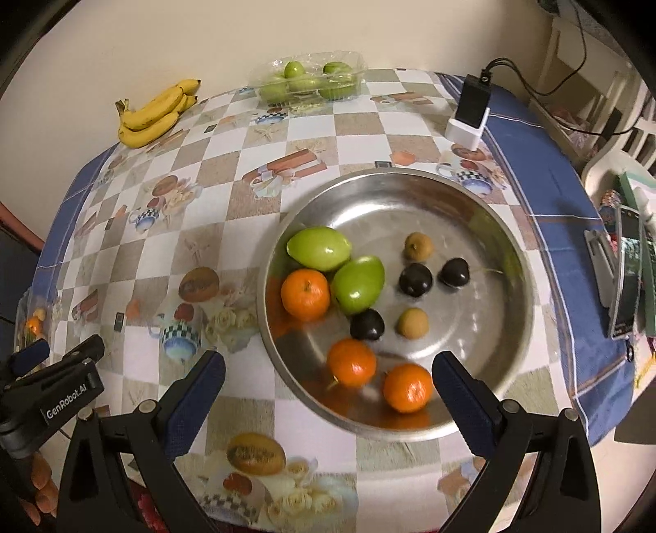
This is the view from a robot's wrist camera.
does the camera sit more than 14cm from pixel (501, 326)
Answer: Yep.
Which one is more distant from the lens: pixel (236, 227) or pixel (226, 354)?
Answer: Pixel (236, 227).
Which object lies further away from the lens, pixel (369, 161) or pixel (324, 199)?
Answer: Pixel (369, 161).
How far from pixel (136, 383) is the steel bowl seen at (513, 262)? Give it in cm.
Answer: Roughly 40.8cm.
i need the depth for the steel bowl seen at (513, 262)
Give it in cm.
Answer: Roughly 18.3cm.
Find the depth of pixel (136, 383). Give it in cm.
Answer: Roughly 20.7cm.
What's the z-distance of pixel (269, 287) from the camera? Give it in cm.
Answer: Roughly 19.9cm.
